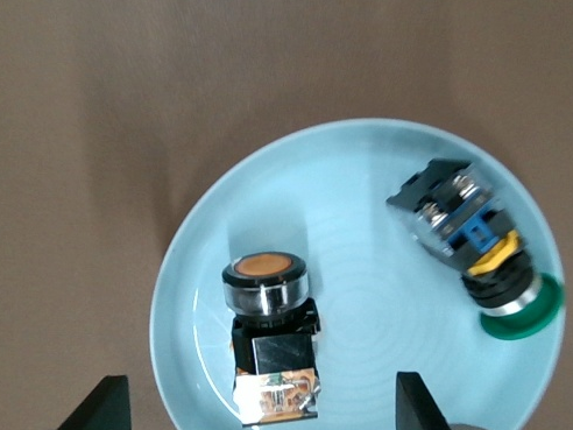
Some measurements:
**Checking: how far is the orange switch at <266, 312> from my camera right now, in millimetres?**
180 millimetres.

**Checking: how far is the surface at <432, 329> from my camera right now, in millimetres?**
218 millimetres.

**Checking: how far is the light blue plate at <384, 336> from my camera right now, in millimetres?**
218 millimetres.

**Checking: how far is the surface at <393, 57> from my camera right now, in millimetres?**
194 millimetres.

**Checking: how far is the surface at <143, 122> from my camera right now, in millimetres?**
191 millimetres.

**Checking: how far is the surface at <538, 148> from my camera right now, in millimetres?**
206 millimetres.

